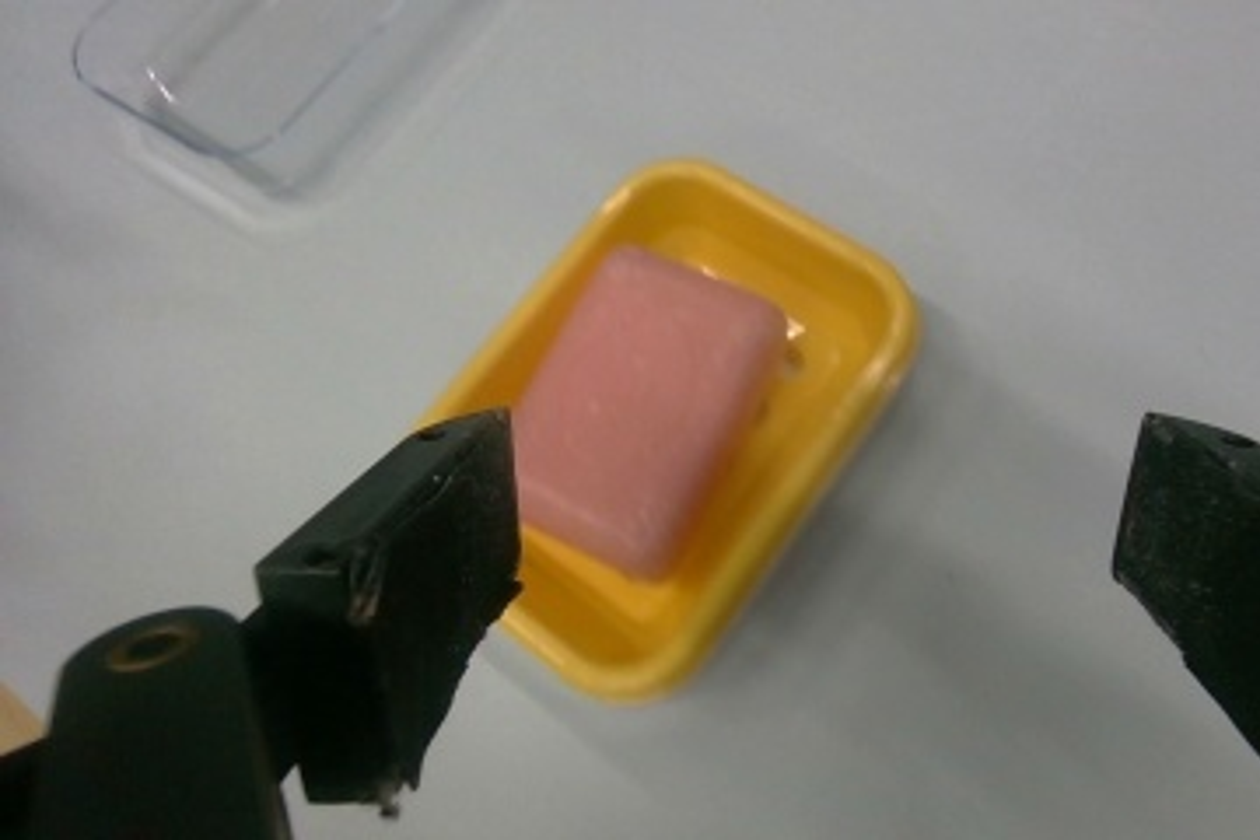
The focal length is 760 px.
The physical width of the pink soap bar at (635, 411) comes out to 53 millimetres.
The distance separating the yellow dish at (621, 631) and the pink soap bar at (635, 411) is roughly 59 millimetres.
The yellow dish at (621, 631) is at a depth of 197 millimetres.
Measured along its longest side, the pink soap bar at (635, 411) is about 74 millimetres.
